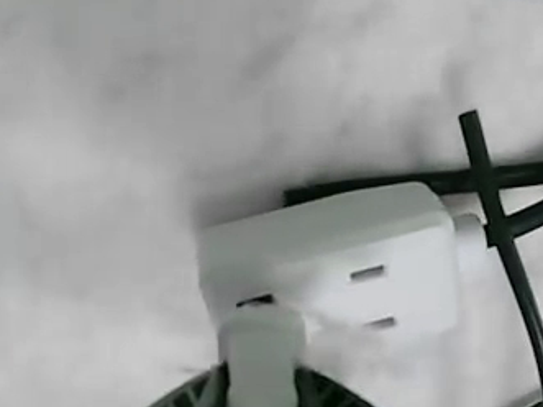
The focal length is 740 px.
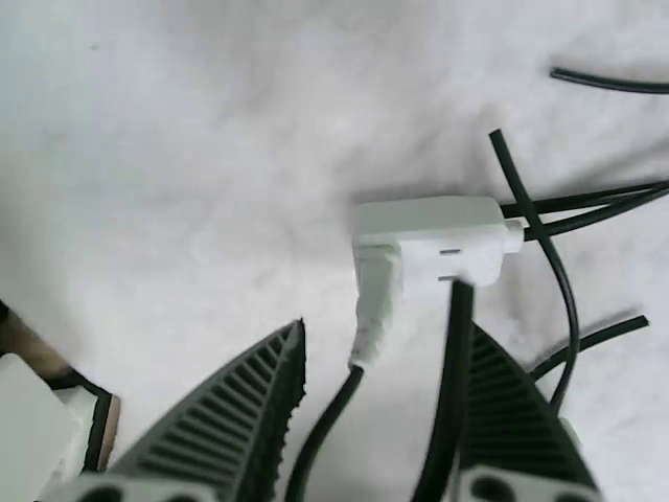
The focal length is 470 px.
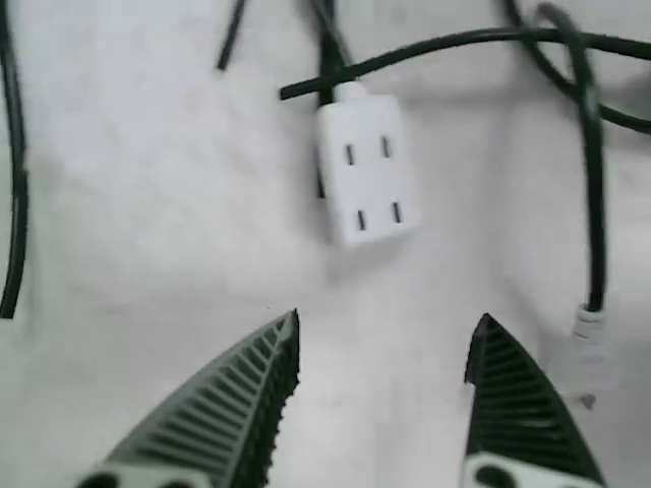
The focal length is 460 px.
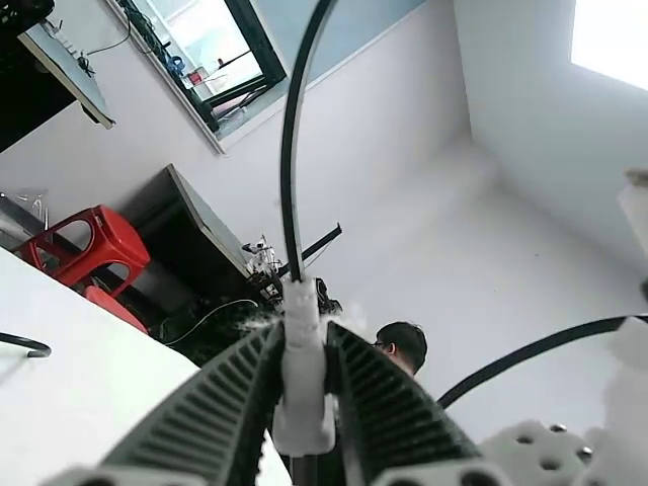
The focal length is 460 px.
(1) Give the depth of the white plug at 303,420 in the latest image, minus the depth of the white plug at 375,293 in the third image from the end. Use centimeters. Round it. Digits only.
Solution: -3
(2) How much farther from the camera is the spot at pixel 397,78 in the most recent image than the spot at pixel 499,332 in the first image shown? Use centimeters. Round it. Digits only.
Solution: 238
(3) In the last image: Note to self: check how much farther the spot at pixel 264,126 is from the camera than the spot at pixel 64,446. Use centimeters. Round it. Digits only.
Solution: 197
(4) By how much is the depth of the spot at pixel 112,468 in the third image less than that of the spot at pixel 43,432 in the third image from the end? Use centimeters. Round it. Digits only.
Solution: 11
